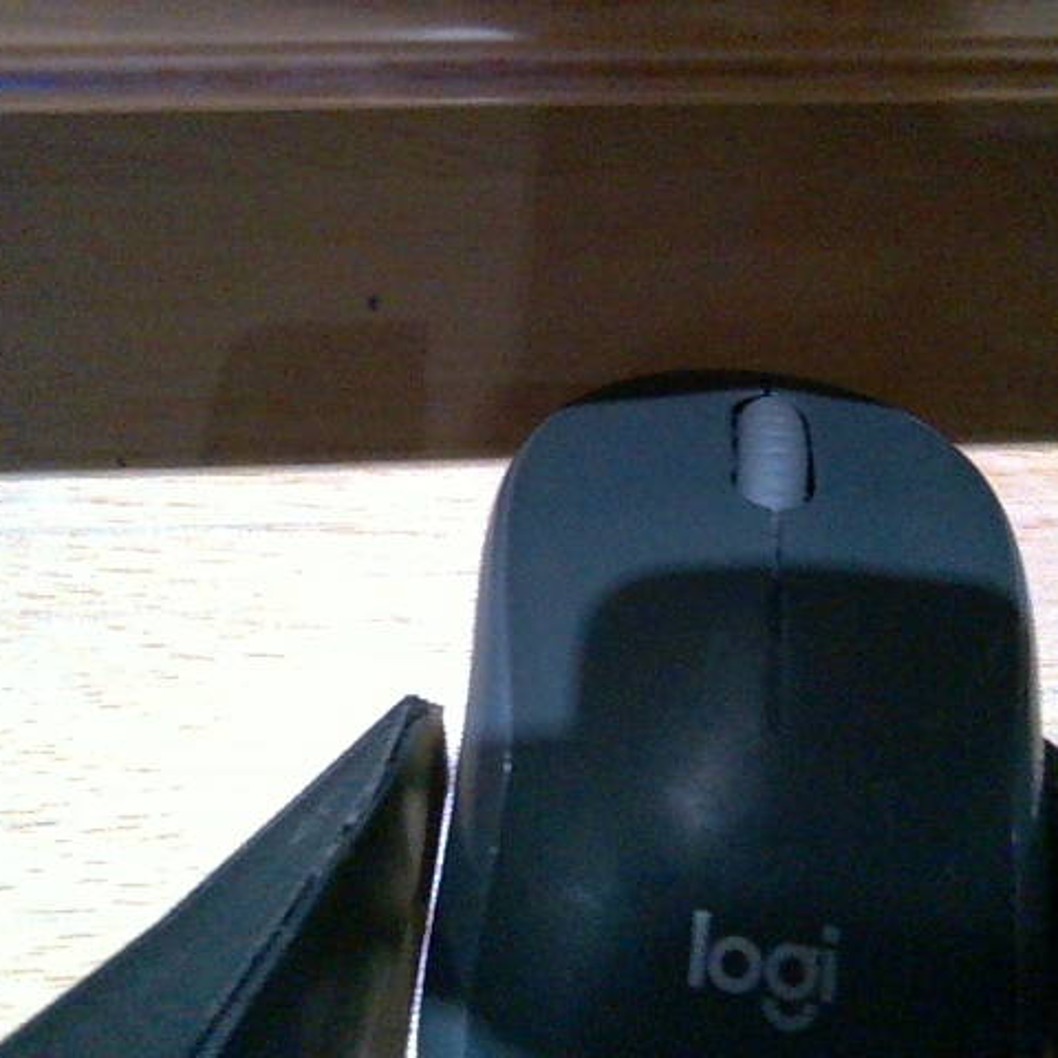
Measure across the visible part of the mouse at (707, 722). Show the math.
Actual size ≈ 5.5 cm
Edges: (466, 720), (1039, 725)
Size in pixels = √((1039 − 466)² + (725 − 720)²) = 573 px
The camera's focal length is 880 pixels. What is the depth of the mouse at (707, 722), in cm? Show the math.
Depth = focal length × actual size ÷ size in pixels = 880 × 5.5 ÷ 573 = 8.4 cm
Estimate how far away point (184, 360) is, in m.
0.125
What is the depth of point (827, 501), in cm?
9.1
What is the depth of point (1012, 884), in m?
0.076
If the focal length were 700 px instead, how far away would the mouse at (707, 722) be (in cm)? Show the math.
Depth = focal length × actual size ÷ size in pixels = 700 × 5.5 ÷ 573 = 6.7 cm
